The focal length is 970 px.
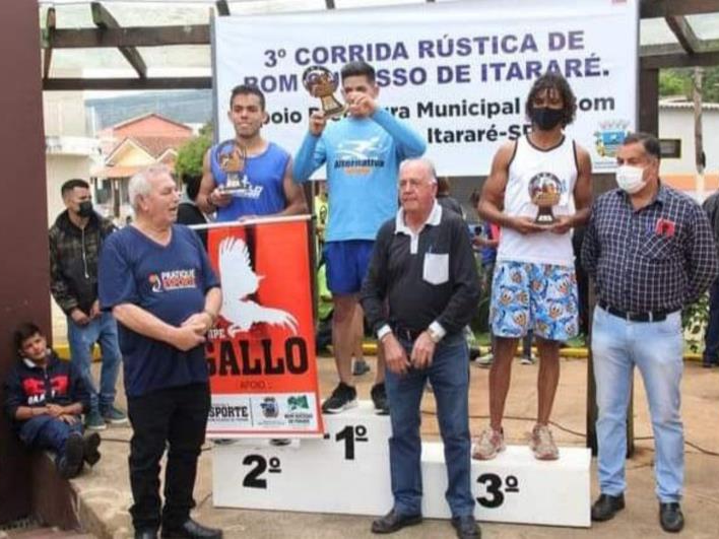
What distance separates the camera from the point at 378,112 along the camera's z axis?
4.90 meters

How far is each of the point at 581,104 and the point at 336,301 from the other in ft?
6.53

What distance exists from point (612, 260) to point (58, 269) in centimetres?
415

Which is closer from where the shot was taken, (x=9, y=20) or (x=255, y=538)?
(x=255, y=538)

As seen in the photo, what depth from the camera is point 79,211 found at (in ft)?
23.0

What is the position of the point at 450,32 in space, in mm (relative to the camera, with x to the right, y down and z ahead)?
(592, -1541, 6346)

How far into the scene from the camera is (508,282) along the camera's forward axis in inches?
190

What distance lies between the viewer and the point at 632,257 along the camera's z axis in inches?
179

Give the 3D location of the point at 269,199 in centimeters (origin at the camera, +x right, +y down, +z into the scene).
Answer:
(-49, -38, 533)

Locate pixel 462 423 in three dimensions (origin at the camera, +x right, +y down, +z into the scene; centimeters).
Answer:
(48, 72, 454)

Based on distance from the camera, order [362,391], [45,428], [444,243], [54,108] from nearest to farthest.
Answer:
[444,243], [45,428], [362,391], [54,108]

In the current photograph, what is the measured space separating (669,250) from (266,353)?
204 centimetres

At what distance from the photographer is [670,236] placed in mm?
4487

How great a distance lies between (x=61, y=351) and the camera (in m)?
9.88

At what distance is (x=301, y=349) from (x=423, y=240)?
94 centimetres

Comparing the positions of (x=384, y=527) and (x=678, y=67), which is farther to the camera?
(x=678, y=67)

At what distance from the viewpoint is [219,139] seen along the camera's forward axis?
271 inches

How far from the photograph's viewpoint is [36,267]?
6.31m

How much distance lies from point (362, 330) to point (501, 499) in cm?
140

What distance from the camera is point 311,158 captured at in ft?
16.8

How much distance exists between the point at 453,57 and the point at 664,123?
27159mm

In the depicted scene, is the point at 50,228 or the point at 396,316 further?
the point at 50,228

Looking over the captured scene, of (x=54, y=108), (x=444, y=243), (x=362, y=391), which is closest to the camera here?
(x=444, y=243)
